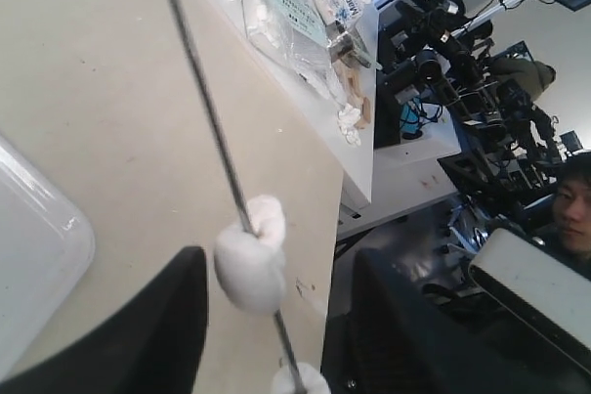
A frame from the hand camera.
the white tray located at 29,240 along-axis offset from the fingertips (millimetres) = 174
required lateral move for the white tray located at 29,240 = left
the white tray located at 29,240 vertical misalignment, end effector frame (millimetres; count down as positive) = 92
